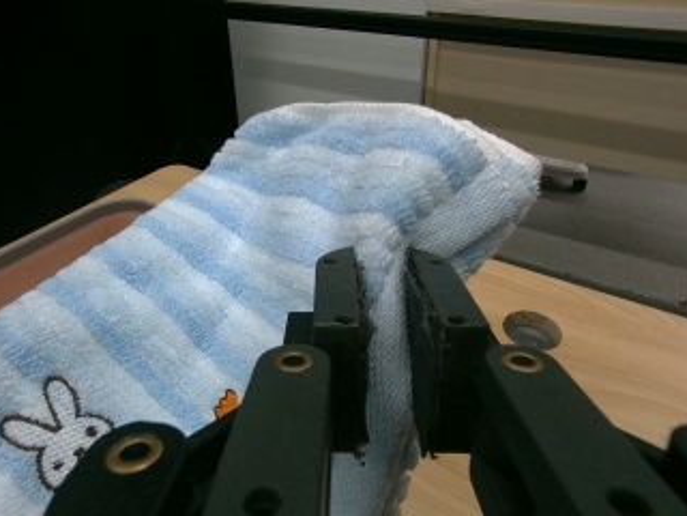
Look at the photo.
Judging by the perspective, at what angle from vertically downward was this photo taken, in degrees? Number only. 54
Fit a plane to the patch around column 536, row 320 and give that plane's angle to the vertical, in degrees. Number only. 90
